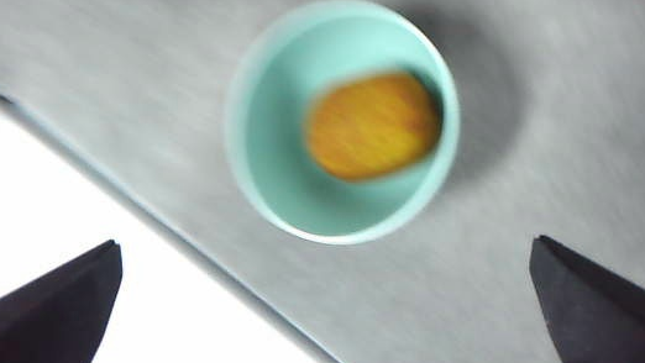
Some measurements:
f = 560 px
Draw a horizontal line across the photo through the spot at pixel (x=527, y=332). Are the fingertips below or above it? above
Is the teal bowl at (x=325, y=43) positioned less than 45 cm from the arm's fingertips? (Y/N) Y
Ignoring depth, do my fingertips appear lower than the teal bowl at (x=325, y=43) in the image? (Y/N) Y
